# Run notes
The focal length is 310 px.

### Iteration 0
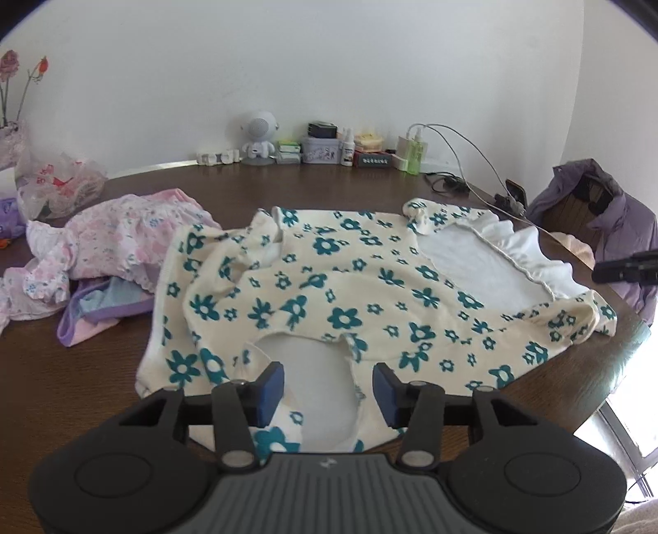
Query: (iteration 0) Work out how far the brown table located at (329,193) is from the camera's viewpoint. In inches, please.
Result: 21.0
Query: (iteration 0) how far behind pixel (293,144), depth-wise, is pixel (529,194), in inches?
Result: 15.6

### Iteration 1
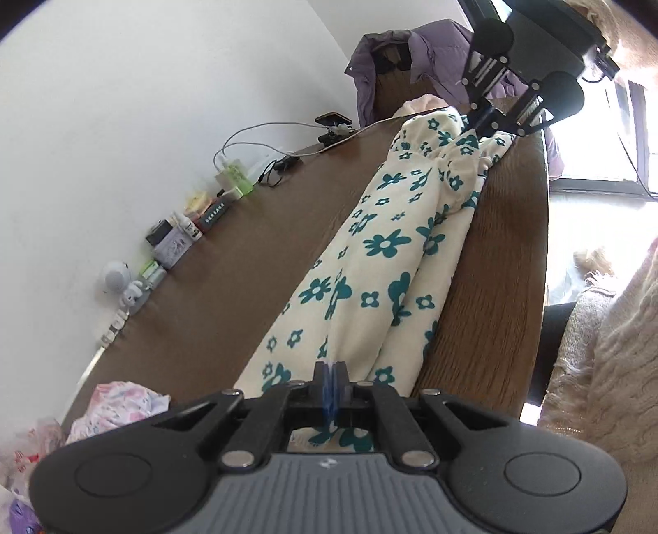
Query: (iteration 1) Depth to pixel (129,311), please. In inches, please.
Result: 24.4
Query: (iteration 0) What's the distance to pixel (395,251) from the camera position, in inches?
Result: 14.6
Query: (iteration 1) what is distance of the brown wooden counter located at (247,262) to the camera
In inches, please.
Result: 16.2
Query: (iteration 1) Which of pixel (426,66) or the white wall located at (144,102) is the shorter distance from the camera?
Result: white wall located at (144,102)
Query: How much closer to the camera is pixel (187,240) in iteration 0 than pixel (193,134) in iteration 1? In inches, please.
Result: 17.6
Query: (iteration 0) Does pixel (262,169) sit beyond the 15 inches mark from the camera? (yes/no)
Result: Yes
